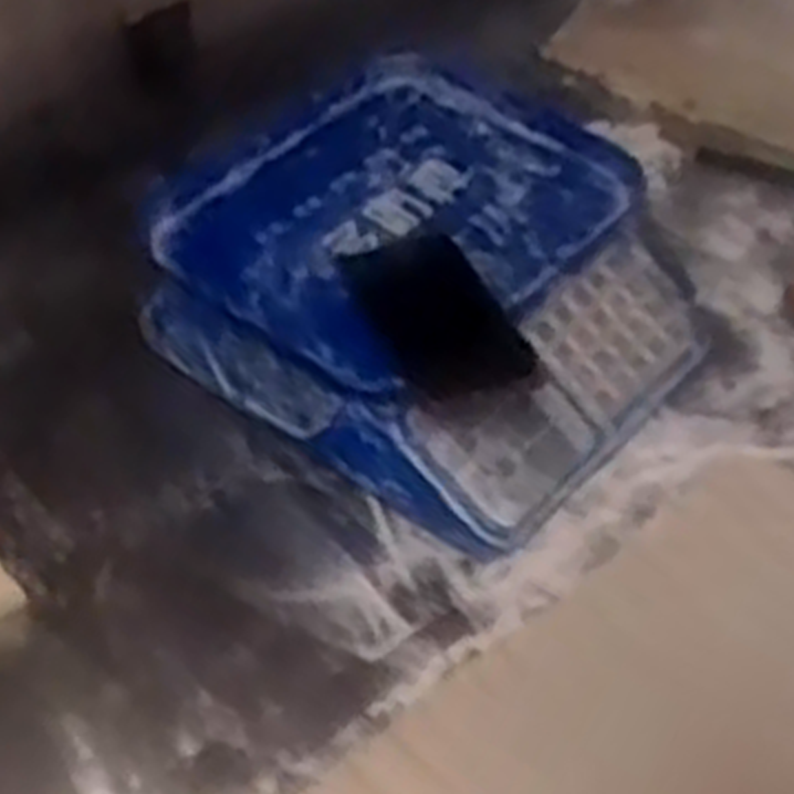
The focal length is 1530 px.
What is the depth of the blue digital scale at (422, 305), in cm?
103.6
